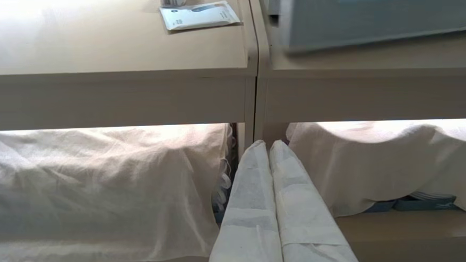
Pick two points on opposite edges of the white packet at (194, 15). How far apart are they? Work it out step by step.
True span ≈ 11.9 cm
Edge pixels: (164, 19), (234, 12)
Span in the image = sqrt((234 - 164)^2 + (19 - 12)^2) = 70 px
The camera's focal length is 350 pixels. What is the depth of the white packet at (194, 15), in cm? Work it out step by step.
Distance = focal length * true span / span in the image = 350 * 11.9 / 70 = 59.5 cm
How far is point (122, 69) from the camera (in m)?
0.474
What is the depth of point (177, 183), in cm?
78.4
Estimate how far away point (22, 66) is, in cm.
48.2
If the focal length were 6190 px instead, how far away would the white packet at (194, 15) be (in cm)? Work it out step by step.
Distance = focal length * true span / span in the image = 6190 * 11.9 / 70 = 1052.3 cm
